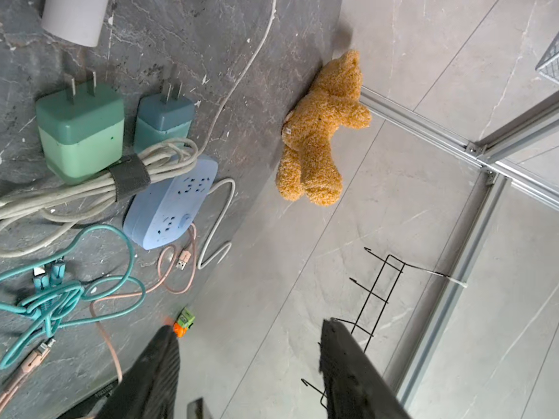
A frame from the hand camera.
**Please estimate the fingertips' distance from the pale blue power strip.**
Roughly 220mm.

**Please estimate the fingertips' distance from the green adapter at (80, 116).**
Roughly 140mm.

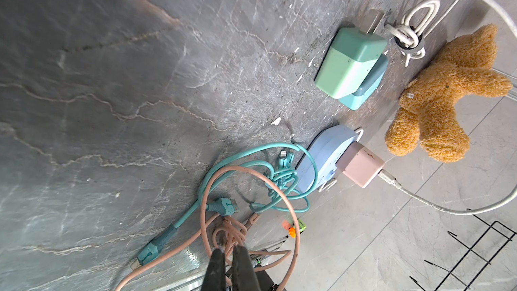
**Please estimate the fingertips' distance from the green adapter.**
Roughly 157mm.

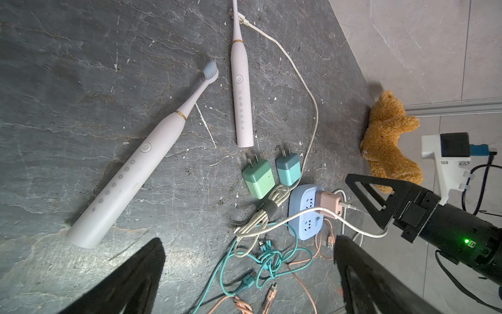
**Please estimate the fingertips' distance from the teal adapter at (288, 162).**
Roughly 225mm.

